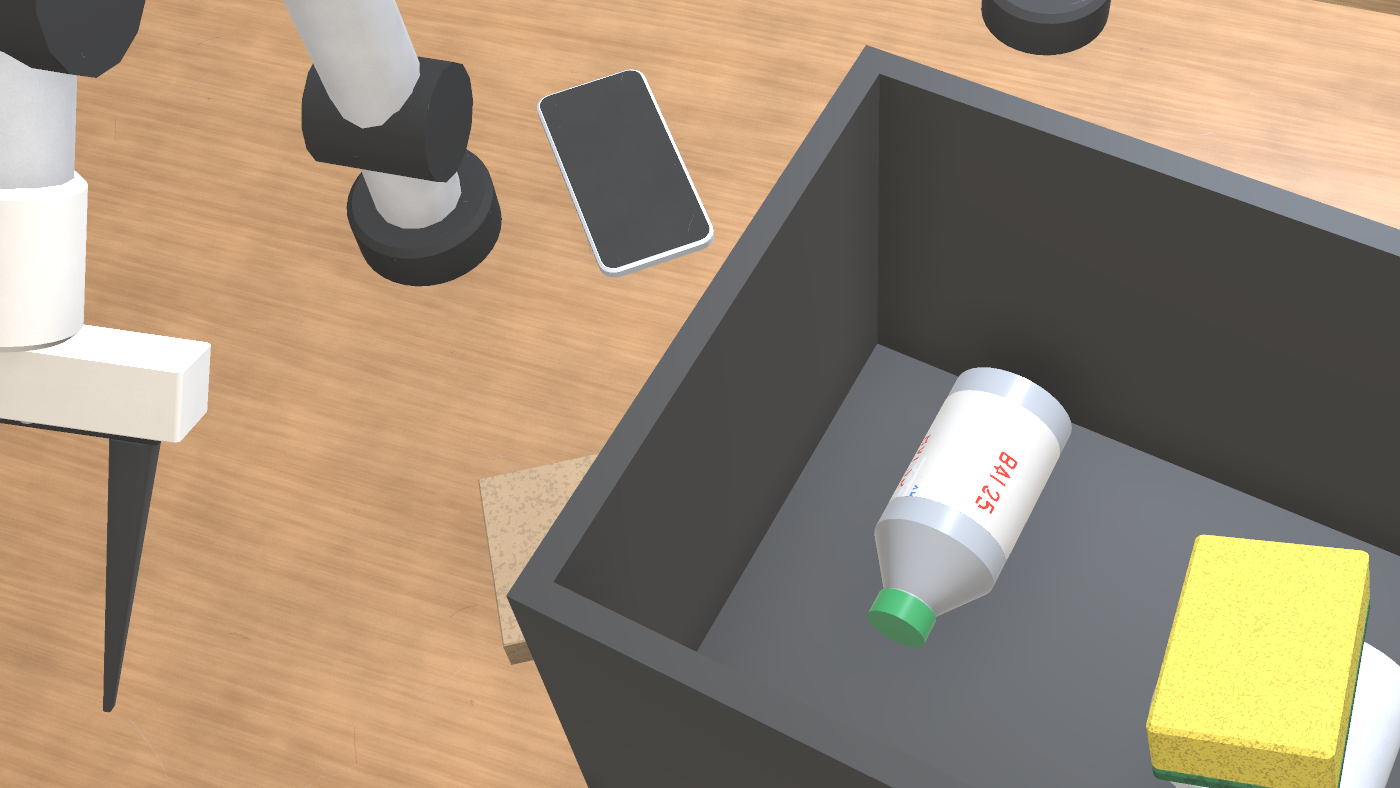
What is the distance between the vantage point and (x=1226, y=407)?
2.685 ft

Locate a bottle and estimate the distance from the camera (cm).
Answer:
[964,499], 81.0 cm

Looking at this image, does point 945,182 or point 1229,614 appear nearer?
point 1229,614

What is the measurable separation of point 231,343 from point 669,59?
1.041 feet

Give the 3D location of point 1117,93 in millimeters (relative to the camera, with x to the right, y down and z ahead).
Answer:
(248, -178, 1016)

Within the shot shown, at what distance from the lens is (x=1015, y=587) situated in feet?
2.80

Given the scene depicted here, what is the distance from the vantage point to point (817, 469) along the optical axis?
897mm

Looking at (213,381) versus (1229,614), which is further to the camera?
(213,381)

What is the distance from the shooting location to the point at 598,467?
65.9cm

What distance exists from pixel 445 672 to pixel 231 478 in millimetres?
172

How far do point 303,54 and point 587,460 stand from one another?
37.6 centimetres

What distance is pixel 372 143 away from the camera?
891mm

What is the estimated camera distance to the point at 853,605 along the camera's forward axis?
0.85 m

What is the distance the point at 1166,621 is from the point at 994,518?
106 mm

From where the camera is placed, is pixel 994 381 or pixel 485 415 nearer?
pixel 994 381

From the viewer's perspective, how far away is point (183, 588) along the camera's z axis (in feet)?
2.94

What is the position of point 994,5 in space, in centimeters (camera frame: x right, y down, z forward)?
(17.6, -23.2, 102.3)

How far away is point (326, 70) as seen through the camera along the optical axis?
0.85m

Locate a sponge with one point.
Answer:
(1261, 666)
